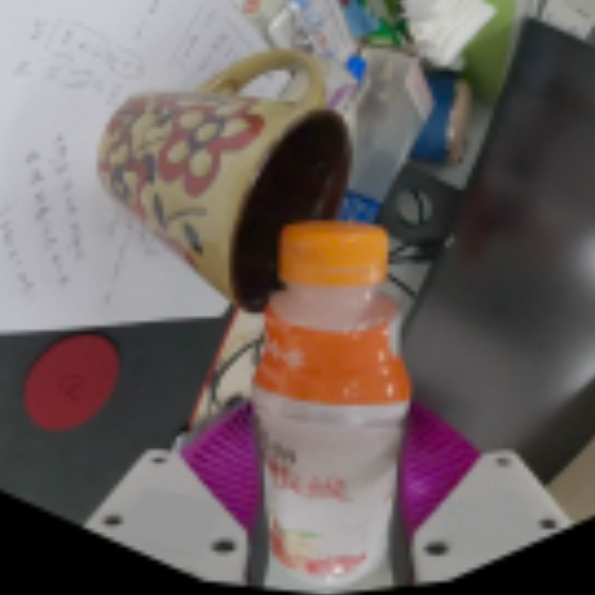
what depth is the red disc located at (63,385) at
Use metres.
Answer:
0.225 m
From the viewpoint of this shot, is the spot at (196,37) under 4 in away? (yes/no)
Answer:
no
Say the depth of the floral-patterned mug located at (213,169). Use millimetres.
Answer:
118 mm
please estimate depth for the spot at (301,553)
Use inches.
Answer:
5.1 in
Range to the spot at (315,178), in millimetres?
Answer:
177 mm
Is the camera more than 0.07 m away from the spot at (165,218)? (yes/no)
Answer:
yes
